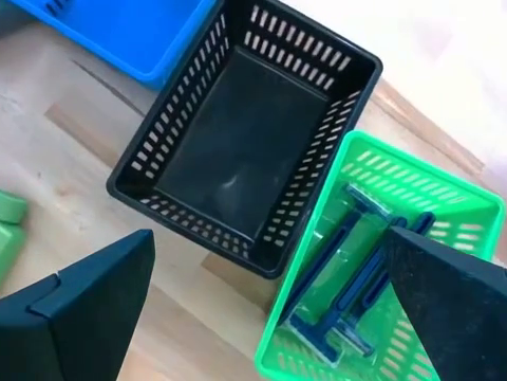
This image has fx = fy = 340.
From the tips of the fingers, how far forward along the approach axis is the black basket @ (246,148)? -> About 15.3 cm.
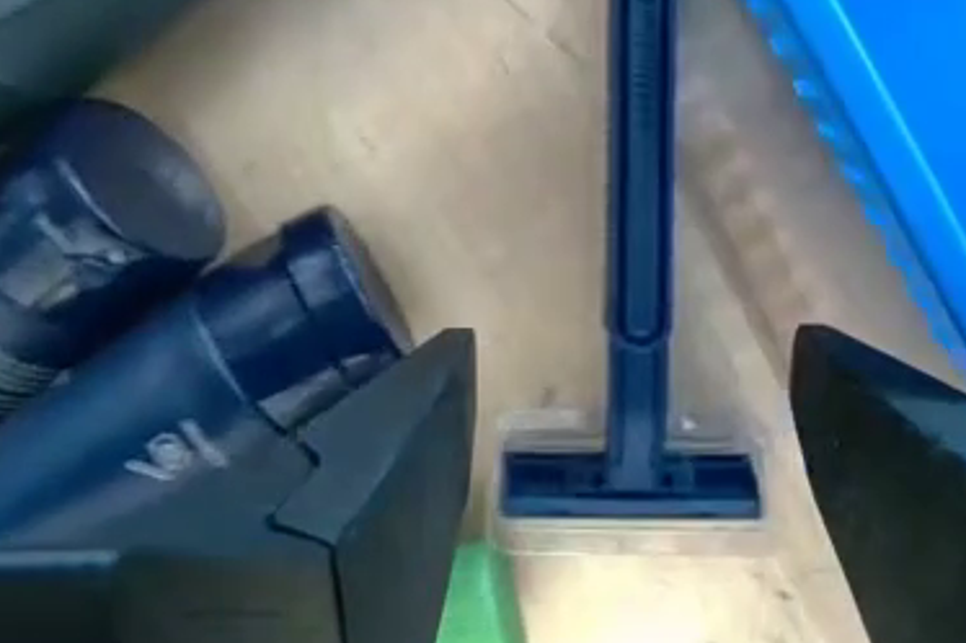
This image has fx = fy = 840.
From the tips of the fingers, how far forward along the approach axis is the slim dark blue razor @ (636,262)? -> About 1.5 cm.
